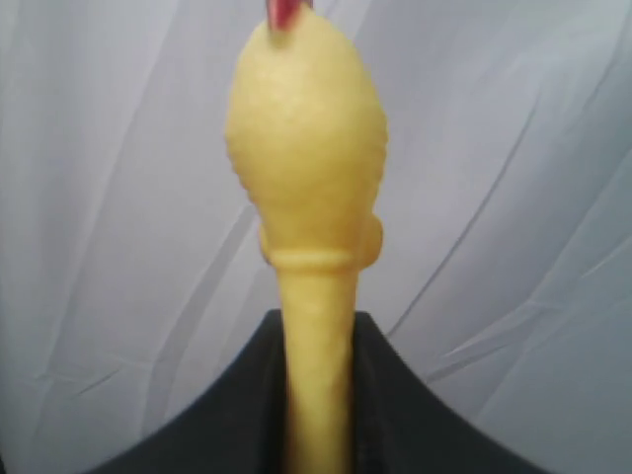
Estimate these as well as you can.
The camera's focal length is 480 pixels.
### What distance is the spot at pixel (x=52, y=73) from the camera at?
15.2 inches

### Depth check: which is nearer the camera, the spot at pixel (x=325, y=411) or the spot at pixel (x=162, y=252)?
the spot at pixel (x=325, y=411)

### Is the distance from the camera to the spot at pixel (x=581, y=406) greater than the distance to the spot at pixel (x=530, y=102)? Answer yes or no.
yes

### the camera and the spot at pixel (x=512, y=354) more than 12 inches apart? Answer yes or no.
yes

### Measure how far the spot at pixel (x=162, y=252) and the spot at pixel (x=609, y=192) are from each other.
15.1 inches

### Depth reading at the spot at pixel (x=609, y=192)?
16.1 inches

